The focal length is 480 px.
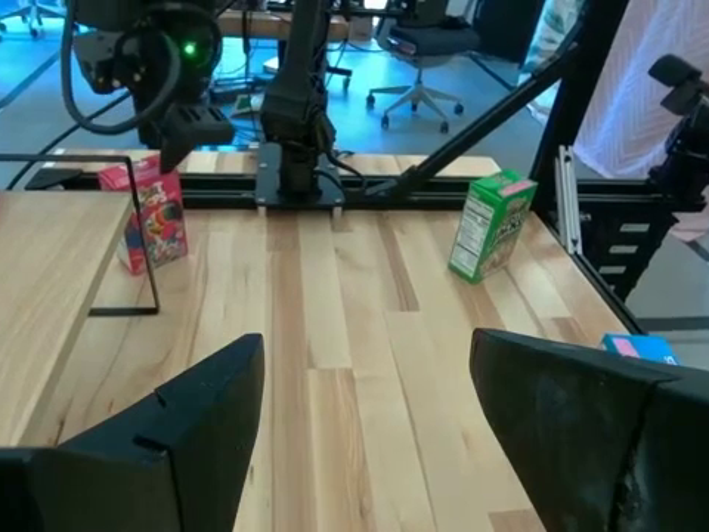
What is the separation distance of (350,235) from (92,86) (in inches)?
14.42

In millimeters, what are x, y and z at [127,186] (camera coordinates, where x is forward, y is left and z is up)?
(477, 234, 81)

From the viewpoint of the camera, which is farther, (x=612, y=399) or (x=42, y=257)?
(x=42, y=257)

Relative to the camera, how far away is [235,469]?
0.081 meters

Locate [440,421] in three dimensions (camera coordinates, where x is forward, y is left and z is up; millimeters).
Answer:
(437, -77, -141)

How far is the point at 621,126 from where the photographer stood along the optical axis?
3.238 meters

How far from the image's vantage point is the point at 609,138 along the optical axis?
3347 mm

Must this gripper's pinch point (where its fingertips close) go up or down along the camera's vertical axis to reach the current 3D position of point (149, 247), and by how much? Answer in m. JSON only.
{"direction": "up", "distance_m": 0.041}

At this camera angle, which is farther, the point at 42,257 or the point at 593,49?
the point at 593,49

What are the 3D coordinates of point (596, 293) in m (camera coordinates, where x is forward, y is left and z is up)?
(0.621, -0.302, -0.035)

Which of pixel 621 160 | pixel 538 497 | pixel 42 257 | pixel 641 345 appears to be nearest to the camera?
pixel 538 497

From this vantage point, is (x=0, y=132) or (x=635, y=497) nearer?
(x=635, y=497)

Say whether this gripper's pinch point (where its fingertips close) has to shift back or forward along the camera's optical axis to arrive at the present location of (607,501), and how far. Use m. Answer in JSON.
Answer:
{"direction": "back", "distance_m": 0.044}

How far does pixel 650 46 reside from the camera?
119.98 inches

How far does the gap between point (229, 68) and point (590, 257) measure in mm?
3192

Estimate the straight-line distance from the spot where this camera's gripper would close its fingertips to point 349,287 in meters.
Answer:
0.467

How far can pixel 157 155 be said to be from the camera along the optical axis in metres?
0.517

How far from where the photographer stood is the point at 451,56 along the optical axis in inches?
138.40

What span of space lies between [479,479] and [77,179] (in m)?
0.655

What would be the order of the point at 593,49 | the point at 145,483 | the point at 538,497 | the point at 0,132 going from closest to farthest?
1. the point at 145,483
2. the point at 538,497
3. the point at 593,49
4. the point at 0,132

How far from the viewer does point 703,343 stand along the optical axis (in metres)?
2.034

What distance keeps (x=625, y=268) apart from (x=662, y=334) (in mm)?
1466

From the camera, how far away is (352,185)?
0.739 metres

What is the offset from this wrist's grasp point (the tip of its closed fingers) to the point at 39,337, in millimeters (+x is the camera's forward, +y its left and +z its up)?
(162, 192, -23)

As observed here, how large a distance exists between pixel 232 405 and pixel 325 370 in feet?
1.310

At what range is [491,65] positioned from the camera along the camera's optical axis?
474.3cm

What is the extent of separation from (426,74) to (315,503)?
459.5cm
